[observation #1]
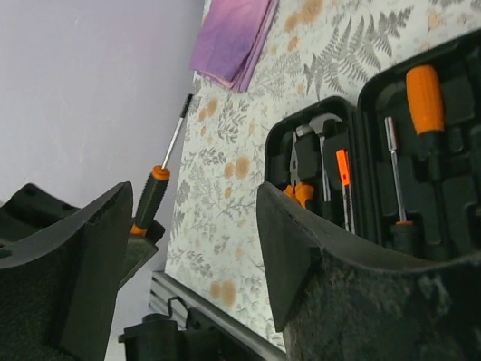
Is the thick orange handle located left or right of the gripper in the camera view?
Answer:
right
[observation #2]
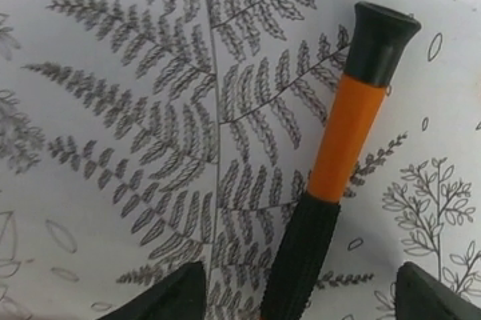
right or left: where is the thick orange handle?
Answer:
right
